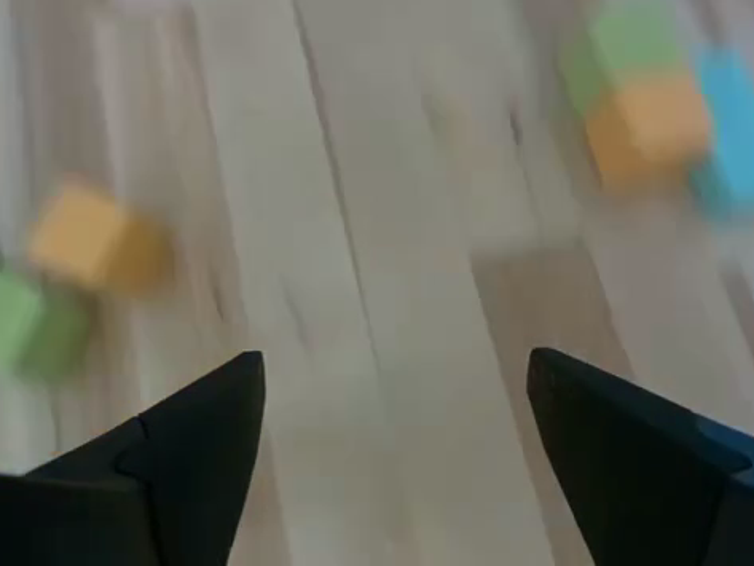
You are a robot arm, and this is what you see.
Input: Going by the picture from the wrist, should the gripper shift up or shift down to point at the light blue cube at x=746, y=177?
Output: up
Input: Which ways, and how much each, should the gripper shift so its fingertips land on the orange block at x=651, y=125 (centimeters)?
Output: right 9.3, then up 4.7, then forward 8.8
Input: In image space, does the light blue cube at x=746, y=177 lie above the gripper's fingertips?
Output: yes
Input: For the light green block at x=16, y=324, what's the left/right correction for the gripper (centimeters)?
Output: left 12.0
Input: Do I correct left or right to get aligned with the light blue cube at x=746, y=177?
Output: right
